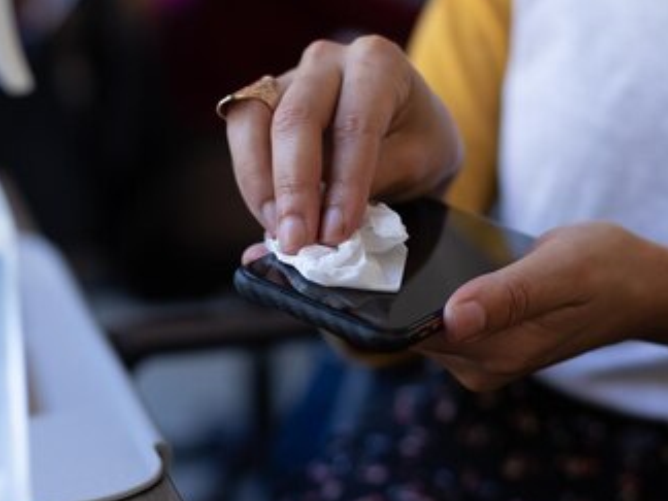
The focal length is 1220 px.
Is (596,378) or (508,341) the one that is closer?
(508,341)

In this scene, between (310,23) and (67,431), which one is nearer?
(67,431)

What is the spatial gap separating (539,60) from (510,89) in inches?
1.2

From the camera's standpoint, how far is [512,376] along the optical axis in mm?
565

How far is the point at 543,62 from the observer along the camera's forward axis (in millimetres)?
840

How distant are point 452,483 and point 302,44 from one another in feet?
5.34

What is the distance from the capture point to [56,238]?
2878 millimetres

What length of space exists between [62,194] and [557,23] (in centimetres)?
202

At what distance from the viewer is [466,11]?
35.2 inches

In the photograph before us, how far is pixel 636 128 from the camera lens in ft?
2.63

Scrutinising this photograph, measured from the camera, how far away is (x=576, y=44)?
0.82m

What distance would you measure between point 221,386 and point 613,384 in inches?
67.4

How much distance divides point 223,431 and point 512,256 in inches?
62.6

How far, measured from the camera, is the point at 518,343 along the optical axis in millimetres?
552

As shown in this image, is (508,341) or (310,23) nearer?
(508,341)

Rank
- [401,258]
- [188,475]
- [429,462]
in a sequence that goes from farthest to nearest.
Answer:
[188,475] → [429,462] → [401,258]

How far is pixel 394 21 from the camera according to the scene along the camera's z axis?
2.35m

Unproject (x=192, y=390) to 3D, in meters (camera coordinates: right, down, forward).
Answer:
(-0.28, 0.28, 2.43)

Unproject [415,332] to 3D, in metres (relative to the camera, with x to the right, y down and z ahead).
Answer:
(0.03, 0.03, 0.44)

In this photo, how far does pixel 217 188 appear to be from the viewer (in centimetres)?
206

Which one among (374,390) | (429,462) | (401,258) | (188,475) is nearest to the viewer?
(401,258)

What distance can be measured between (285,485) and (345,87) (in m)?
0.45

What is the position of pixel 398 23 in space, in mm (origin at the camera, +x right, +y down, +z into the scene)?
(123, -432, 2340)
